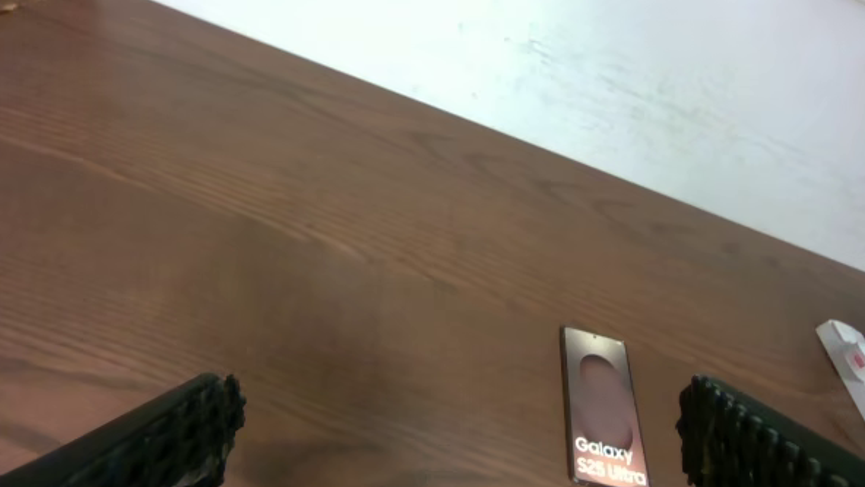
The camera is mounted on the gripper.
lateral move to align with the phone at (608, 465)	right 13.3 centimeters
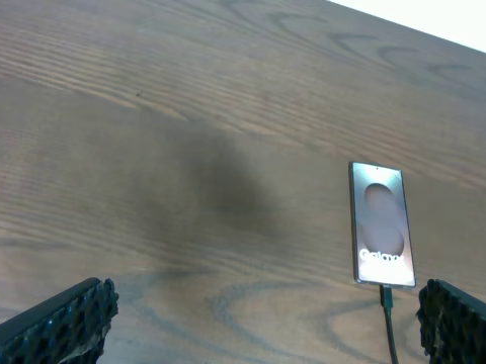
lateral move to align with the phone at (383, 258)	right 14.0 centimeters
